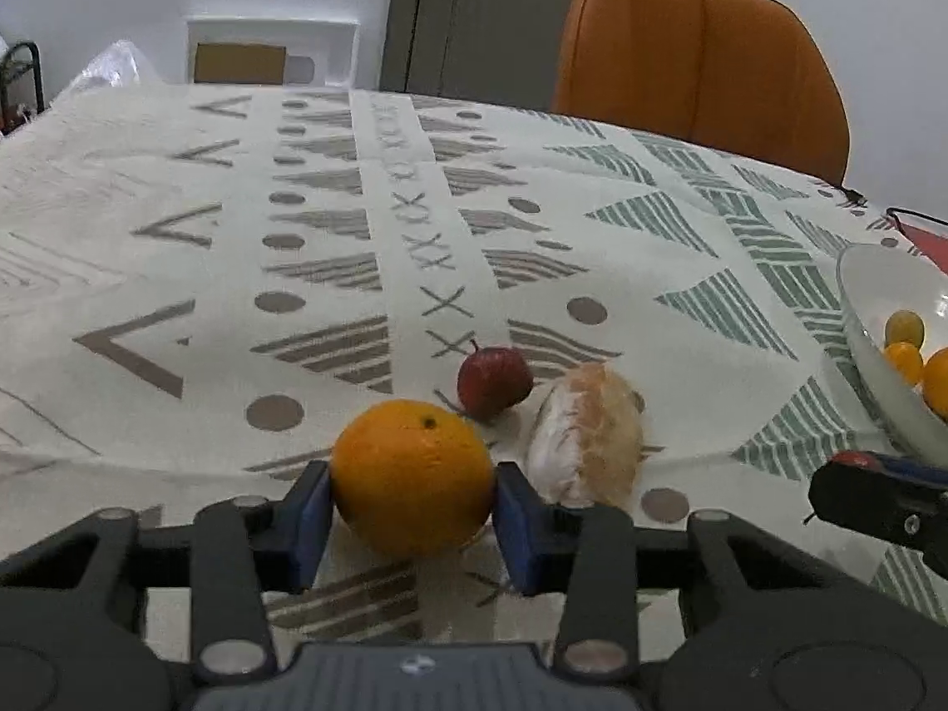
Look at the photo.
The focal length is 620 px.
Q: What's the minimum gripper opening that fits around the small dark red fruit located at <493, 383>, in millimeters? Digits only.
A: 25
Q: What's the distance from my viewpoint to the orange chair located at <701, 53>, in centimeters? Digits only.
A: 69.9
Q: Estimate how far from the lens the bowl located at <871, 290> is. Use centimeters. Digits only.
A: 28.5
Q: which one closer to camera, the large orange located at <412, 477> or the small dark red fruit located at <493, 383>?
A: large orange
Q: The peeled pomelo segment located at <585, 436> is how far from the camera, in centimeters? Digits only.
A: 18.2
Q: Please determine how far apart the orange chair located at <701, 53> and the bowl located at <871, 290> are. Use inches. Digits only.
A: 21.7
